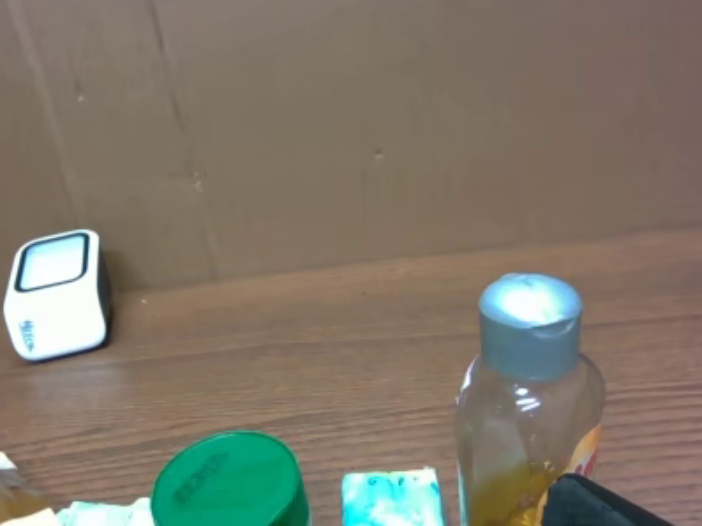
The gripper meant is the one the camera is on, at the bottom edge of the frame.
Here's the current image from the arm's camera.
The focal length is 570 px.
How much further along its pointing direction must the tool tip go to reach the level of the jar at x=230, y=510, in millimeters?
99mm

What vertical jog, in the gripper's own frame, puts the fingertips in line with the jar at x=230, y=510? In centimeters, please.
Down by 10.4cm

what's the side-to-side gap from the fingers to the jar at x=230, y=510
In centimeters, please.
Left by 1.7cm

